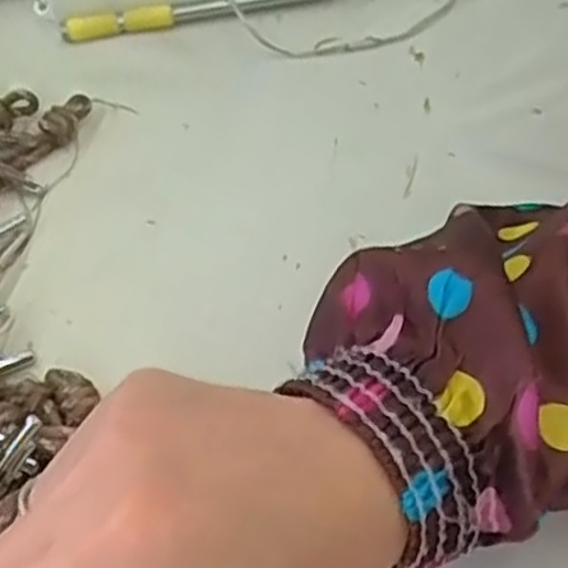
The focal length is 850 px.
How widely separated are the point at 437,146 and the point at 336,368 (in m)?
0.204

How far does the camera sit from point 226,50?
45.1 centimetres

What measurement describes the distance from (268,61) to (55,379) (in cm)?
20.7

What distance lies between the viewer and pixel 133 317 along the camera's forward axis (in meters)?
0.364

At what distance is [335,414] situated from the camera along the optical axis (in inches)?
8.60

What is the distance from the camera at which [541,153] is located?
0.398 m

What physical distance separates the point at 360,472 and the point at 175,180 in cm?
23.0

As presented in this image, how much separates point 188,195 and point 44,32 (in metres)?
0.149

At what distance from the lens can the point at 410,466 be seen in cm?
20.9

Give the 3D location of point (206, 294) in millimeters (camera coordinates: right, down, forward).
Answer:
(-34, 4, 372)

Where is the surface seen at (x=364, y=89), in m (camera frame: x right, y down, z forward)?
(0.042, -0.100, 0.434)

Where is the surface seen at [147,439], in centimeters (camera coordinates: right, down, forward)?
(-3.0, 3.4, 19.0)

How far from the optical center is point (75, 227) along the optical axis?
391 mm

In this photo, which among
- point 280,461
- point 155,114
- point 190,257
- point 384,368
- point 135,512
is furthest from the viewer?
point 155,114

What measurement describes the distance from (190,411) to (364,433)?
4.4 centimetres

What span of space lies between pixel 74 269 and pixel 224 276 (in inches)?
2.54

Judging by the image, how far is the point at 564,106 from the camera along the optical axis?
411mm

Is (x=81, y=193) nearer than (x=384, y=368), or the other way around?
(x=384, y=368)

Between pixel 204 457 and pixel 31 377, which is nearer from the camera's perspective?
pixel 204 457

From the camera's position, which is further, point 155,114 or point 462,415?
point 155,114

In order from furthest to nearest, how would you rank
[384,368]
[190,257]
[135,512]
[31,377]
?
[190,257] > [31,377] > [384,368] > [135,512]

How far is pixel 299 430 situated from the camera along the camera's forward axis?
0.696 ft

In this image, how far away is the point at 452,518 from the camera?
0.214 meters
